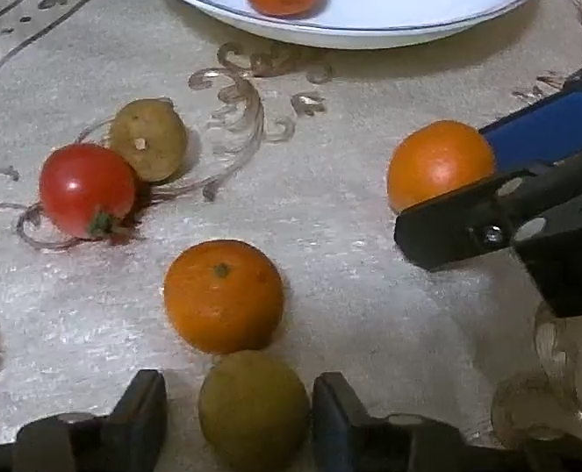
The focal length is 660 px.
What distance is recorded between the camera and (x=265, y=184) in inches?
8.21

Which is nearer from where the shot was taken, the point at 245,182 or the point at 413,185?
the point at 413,185

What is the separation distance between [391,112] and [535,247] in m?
0.123

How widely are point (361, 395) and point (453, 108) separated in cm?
11.5

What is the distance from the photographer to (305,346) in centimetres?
17.6

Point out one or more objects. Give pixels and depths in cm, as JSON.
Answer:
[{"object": "green fruit", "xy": [255, 411], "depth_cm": 13.9}]

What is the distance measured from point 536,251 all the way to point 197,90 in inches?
6.00

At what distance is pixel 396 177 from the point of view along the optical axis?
0.617 ft

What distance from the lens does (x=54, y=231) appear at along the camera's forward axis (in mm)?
194

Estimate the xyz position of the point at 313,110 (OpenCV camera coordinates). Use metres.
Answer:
(0.008, -0.044, 0.228)

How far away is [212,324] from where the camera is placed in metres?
0.159

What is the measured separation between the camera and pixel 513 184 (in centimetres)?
14.3

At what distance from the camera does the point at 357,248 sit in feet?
0.639

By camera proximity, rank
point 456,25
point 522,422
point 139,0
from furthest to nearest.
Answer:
point 139,0 → point 456,25 → point 522,422

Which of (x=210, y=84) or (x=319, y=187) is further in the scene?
(x=210, y=84)

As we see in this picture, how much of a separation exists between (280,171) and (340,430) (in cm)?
11.1

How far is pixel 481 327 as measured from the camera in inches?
7.07

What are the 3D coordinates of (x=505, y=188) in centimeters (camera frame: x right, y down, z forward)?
(5.0, -1.1, 14.5)
